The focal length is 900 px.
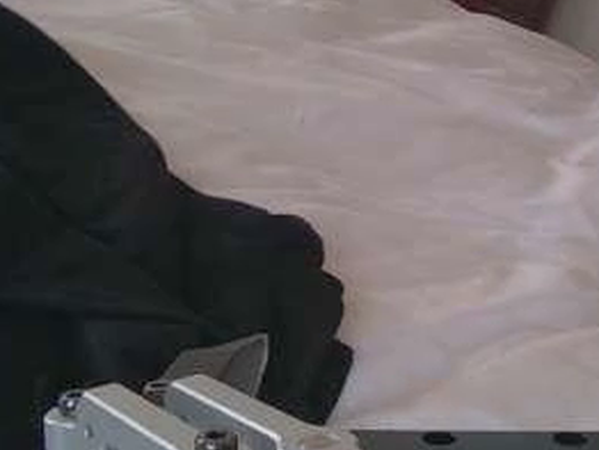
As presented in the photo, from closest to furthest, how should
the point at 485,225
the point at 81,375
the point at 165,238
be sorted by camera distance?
the point at 81,375
the point at 165,238
the point at 485,225

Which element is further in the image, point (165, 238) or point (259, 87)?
point (259, 87)

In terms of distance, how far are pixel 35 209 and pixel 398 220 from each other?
0.832ft

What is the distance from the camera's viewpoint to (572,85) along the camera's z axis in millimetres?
1231

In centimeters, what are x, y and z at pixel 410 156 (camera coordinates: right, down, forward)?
(9.1, -5.6, 72.1)

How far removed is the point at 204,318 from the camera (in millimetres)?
419

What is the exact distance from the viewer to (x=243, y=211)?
49.1 centimetres

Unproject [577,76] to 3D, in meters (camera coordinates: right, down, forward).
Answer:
(0.426, -0.227, 1.322)

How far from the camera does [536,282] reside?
572 mm

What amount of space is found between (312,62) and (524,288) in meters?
0.390

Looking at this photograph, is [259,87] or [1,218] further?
[259,87]

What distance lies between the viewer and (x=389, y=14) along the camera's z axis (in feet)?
4.107

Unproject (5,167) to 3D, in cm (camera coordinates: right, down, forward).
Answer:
(-13.5, -2.8, 44.3)

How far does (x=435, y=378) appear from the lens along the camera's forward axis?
43.9cm

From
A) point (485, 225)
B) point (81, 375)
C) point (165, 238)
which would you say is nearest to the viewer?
point (81, 375)

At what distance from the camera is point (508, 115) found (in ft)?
3.026

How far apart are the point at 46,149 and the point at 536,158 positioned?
1.587 ft

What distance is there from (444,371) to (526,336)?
0.252 feet

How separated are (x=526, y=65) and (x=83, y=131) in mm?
862

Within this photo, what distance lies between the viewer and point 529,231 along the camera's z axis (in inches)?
25.80

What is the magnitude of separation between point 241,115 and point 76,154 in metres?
0.188

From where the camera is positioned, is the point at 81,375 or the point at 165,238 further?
the point at 165,238

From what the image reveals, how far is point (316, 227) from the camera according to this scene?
1.826 ft
